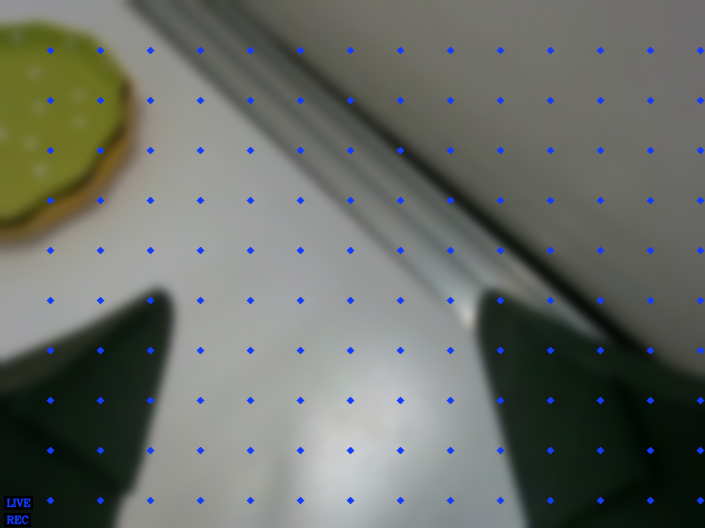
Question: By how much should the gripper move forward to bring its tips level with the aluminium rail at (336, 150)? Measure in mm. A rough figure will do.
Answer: 220 mm

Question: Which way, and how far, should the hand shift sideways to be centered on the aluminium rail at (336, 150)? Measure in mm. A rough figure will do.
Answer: right by 9 mm

